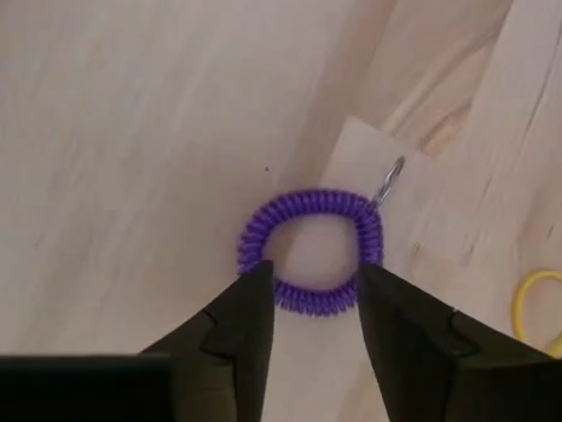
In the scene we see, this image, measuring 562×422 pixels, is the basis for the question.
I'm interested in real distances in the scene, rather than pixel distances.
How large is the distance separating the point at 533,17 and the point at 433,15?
0.153 feet

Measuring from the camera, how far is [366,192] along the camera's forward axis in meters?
0.149

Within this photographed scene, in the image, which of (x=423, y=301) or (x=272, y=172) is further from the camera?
(x=272, y=172)

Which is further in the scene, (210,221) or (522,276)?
(522,276)

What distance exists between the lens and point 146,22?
128 millimetres

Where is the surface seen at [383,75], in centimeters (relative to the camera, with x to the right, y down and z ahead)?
(3.9, -5.1, 14.7)

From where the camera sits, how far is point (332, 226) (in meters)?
0.145

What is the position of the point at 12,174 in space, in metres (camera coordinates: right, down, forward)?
(-0.084, -0.011, 0.122)

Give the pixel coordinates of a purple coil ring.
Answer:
[308, 249]

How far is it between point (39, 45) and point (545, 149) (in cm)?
19.5

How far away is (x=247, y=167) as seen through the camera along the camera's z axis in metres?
0.138

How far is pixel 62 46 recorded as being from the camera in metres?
0.123

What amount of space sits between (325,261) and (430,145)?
0.062 m

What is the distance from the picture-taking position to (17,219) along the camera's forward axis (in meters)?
0.123

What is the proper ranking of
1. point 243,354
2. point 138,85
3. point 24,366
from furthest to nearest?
1. point 138,85
2. point 243,354
3. point 24,366

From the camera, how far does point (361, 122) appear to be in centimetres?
14.6

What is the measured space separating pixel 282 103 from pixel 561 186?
12.8 cm

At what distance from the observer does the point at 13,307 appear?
0.409 ft
